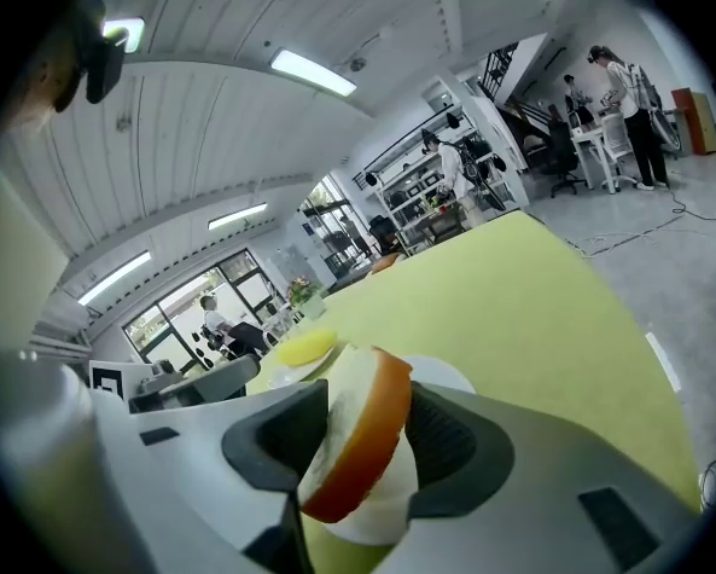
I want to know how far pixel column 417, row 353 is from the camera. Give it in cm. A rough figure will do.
19 centimeters
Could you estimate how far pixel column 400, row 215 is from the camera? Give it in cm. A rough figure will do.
350 centimeters
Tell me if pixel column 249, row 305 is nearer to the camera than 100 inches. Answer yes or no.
No
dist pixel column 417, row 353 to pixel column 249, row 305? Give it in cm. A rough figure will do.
501 centimeters
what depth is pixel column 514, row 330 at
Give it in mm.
129 millimeters
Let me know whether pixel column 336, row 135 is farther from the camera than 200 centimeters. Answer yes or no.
Yes
